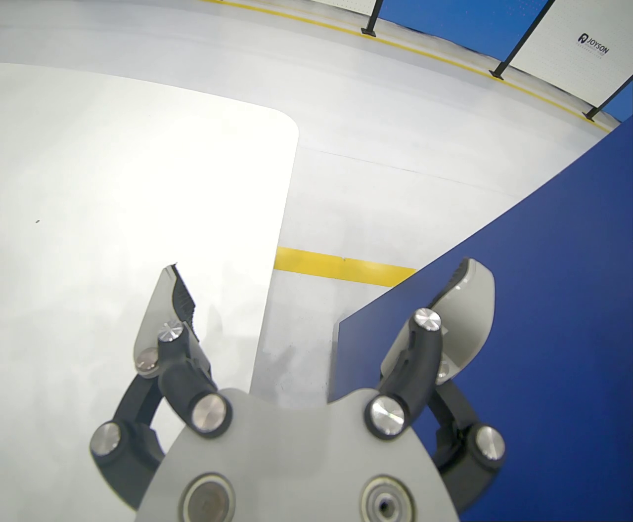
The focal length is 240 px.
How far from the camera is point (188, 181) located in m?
0.262

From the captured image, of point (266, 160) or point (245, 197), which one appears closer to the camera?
point (245, 197)

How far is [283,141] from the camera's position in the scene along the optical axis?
32.3 cm

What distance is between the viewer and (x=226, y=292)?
0.213 m

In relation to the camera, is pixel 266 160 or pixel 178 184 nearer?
pixel 178 184

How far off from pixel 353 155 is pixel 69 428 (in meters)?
1.345

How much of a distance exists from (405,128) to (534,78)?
2.235m

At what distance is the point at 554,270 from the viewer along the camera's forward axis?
17.2 cm

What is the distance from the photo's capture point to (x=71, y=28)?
141.5cm

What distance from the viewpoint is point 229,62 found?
1475 mm

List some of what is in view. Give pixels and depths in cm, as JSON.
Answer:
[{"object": "blue panel", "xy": [543, 246], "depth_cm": 18.6}]

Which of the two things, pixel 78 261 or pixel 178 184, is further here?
pixel 178 184

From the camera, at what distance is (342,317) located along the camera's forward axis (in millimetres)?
869

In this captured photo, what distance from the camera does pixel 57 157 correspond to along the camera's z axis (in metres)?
0.243

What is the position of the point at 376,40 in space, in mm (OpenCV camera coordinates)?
(598, -1929, 2058)

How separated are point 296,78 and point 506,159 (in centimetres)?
150.5

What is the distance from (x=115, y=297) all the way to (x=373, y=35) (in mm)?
2872

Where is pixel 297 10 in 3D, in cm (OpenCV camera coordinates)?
(-11.8, -224.8, 207.1)
